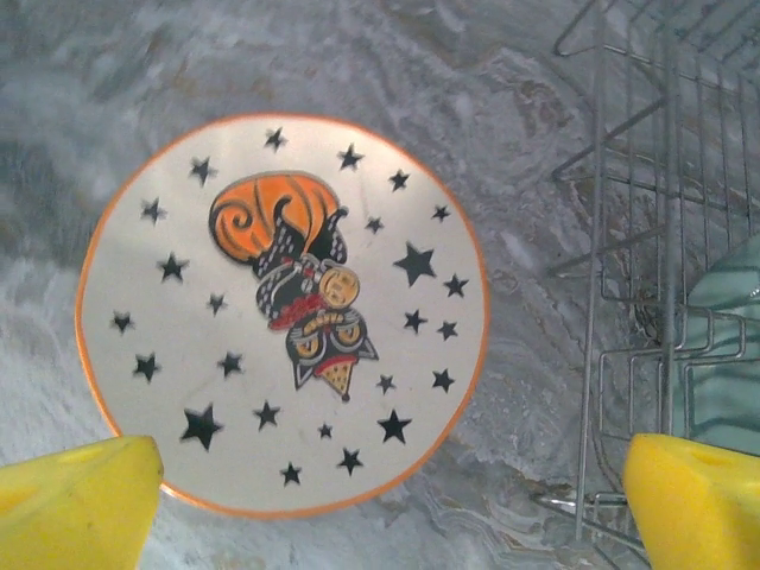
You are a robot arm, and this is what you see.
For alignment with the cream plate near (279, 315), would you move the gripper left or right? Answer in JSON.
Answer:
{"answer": "left"}
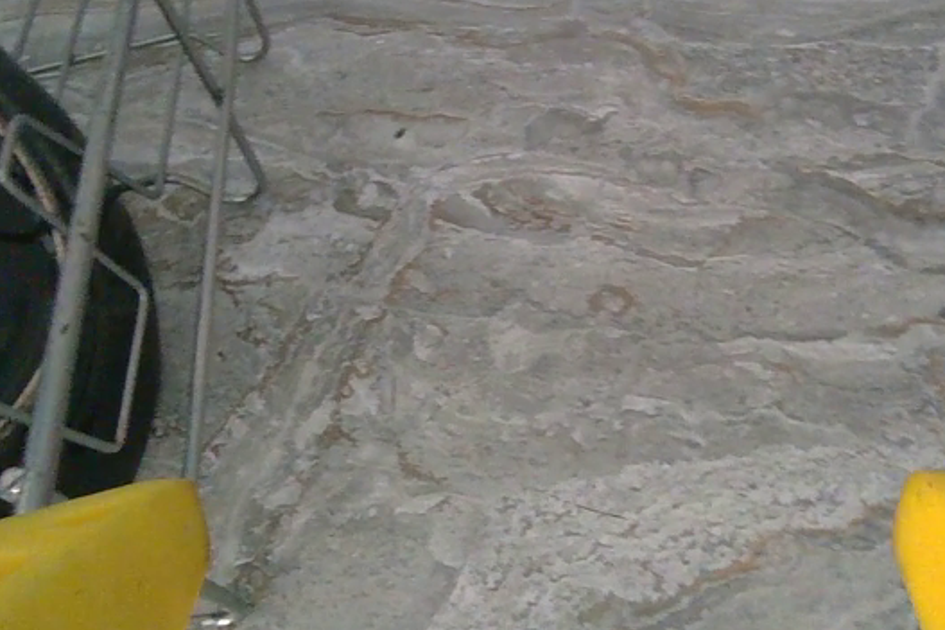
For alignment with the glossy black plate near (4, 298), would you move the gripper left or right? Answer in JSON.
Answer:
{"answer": "left"}
